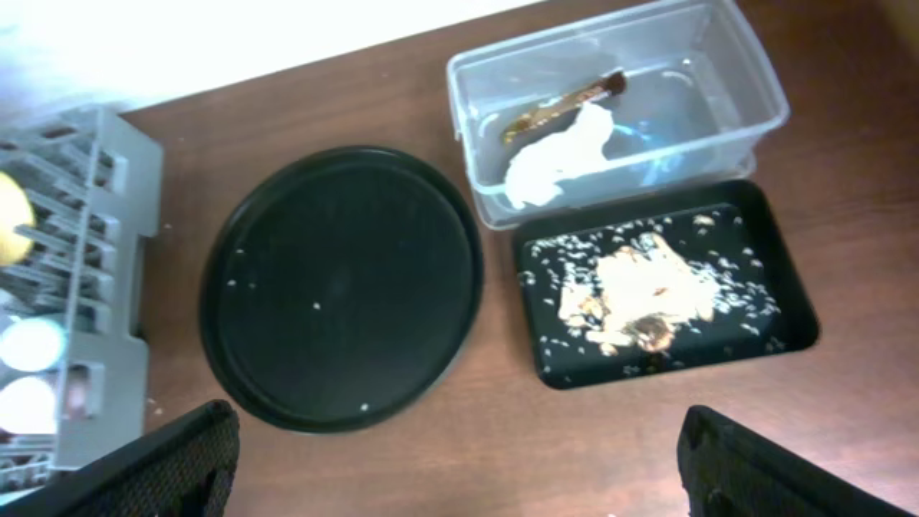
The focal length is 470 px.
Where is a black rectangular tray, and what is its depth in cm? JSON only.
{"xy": [744, 335], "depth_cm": 47.4}
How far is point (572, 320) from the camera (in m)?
0.509
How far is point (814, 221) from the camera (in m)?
0.503
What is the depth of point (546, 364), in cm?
50.1
